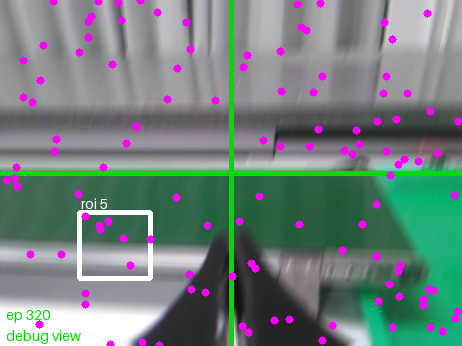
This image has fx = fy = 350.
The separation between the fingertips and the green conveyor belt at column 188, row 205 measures 0.256 m.
